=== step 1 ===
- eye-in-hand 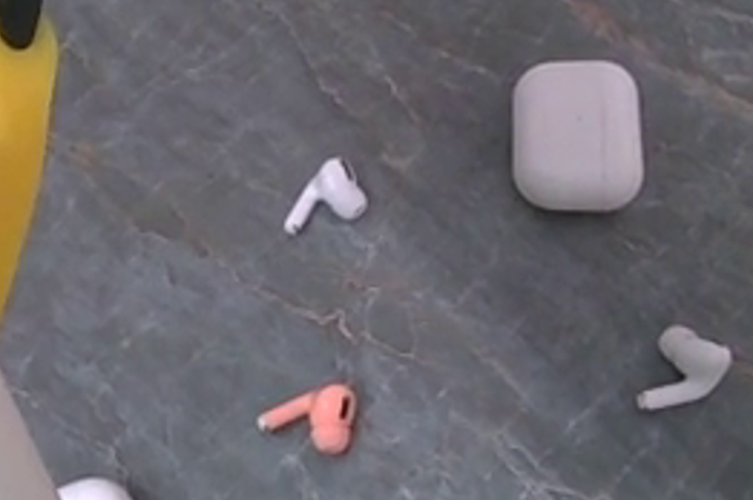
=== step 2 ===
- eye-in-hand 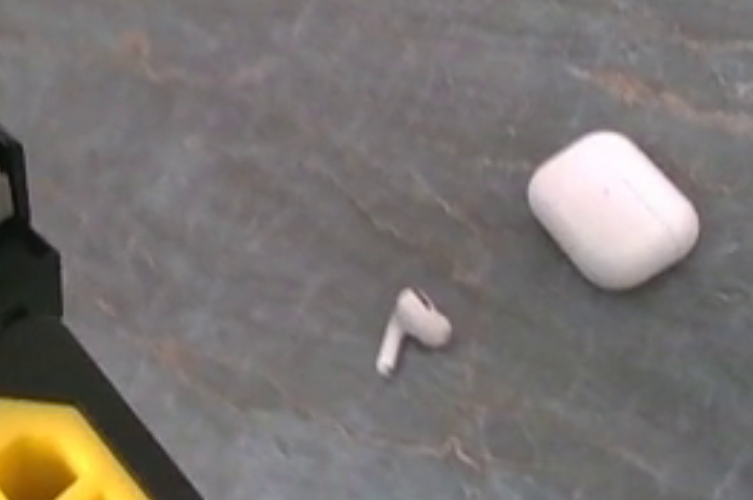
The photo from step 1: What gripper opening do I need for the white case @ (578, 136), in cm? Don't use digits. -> Four centimetres
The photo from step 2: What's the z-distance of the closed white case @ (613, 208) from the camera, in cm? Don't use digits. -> Forty centimetres
